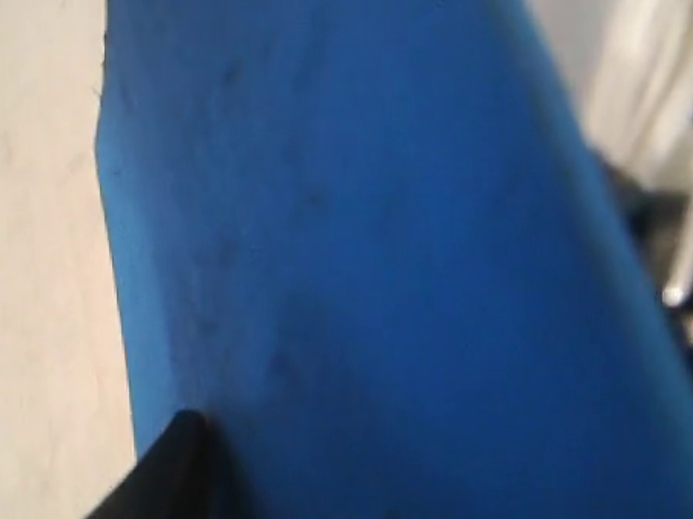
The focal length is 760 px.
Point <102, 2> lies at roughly 459 mm from the camera.
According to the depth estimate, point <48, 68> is 432 mm from the camera.
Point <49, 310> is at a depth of 350 mm.
